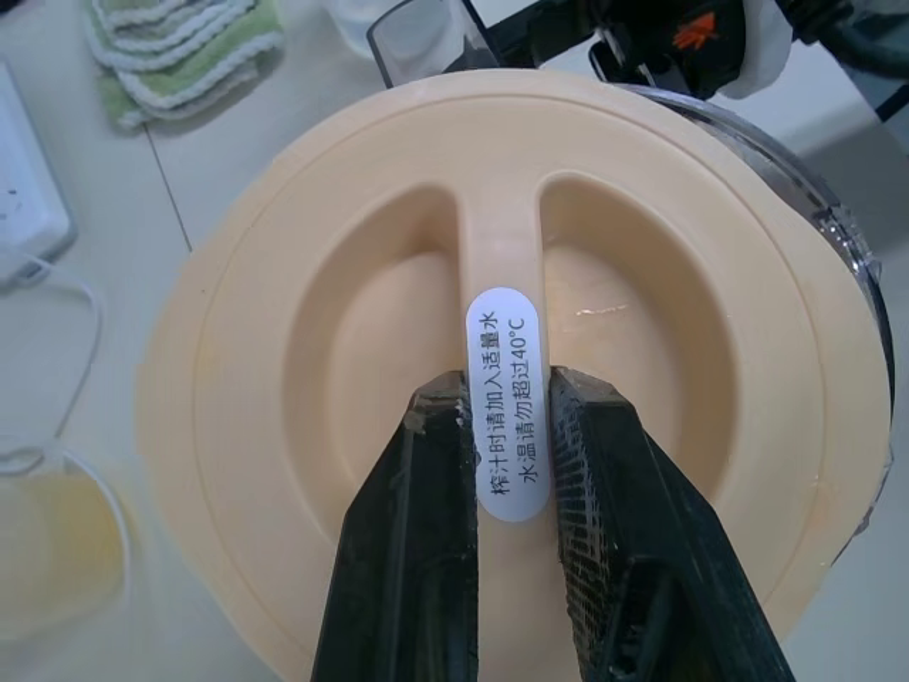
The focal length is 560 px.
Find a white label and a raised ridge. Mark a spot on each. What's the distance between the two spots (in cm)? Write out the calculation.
White label: at (503, 411), depth ≈ 9.9 cm
Raised ridge: at (500, 240), depth ≈ 10.6 cm
Offset across the image ≈ 3.1 cm
Depth offset = 10.6 - 9.9 = 0.7 cm
Straight-line distance = √(offset across the image² + depth offset²) = √(3.1² + 0.7²) = 3.2 cm
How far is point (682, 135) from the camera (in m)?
0.112
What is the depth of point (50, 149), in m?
0.414
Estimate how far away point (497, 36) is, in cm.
19.2
